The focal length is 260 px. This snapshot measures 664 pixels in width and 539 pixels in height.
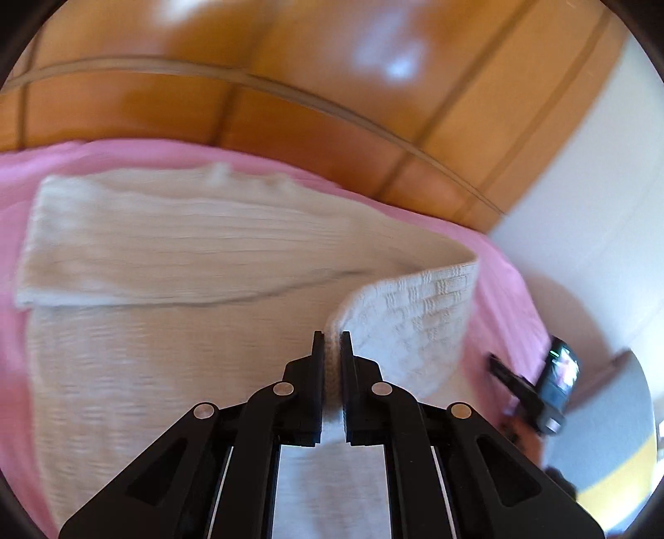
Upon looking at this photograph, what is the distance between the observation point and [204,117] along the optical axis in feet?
0.965

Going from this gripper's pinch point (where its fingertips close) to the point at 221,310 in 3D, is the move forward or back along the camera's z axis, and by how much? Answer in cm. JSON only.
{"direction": "forward", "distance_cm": 6.7}

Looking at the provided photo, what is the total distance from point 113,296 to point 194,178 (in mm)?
171

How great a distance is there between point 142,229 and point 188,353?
125 millimetres

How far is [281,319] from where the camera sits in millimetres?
219

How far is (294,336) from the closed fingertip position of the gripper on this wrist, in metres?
0.090

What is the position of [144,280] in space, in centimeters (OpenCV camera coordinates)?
(-15.5, 0.4, 16.8)

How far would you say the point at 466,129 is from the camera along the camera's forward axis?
1.580 feet

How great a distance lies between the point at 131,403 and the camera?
0.374 ft

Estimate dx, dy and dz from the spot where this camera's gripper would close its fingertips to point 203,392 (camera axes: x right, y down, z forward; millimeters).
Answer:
(-90, 47, 19)

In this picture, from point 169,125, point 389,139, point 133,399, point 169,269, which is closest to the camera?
point 133,399

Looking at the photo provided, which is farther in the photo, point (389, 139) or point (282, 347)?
point (389, 139)

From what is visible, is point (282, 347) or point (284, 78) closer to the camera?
point (282, 347)

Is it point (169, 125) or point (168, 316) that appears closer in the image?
point (168, 316)

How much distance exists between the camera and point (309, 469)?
0.149 m

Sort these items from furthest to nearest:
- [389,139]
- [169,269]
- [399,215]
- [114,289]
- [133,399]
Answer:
[399,215] → [389,139] → [169,269] → [114,289] → [133,399]

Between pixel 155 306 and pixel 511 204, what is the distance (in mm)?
1183

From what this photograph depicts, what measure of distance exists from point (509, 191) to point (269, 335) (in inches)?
39.59

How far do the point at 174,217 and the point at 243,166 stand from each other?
172 millimetres

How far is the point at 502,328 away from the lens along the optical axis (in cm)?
50.4

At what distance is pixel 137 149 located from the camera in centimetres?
24.2

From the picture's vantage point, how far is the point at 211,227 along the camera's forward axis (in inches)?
9.24

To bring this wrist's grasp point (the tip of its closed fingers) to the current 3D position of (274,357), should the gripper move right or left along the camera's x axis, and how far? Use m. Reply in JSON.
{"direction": "left", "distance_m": 0.046}

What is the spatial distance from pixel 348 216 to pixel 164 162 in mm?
272

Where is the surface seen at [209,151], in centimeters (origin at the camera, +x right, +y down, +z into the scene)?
(-18.6, -18.8, 32.2)

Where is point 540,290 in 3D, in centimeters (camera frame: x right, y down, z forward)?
(91.2, 6.4, 85.3)

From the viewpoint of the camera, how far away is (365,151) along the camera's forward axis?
46.1cm
